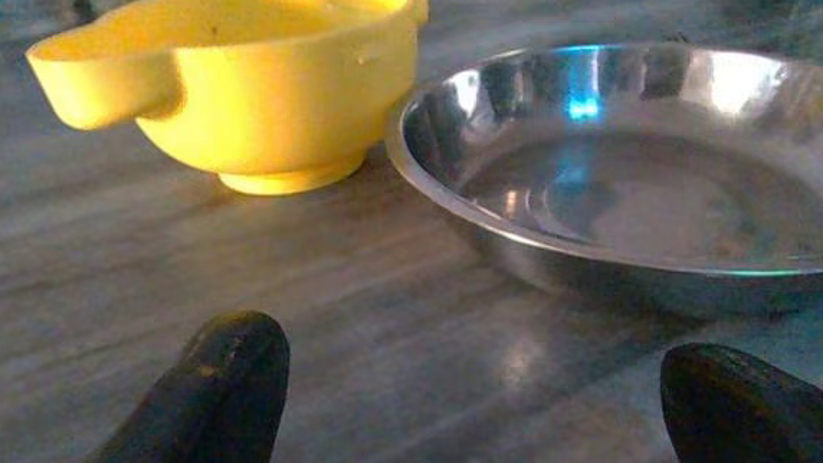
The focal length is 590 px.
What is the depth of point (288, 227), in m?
0.189
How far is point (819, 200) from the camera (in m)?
0.178
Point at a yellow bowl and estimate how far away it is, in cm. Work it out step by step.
Location: (251, 91)
Endpoints: (53, 108), (415, 73)
Size in the image = sqrt((415 - 53)^2 + (108 - 73)^2) = 364 px
Actual size: about 10.9 cm
Distance from the camera = focal length * actual size / size in the image = 590 * 10.9 / 364 = 17.7 cm
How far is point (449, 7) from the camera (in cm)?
42.5
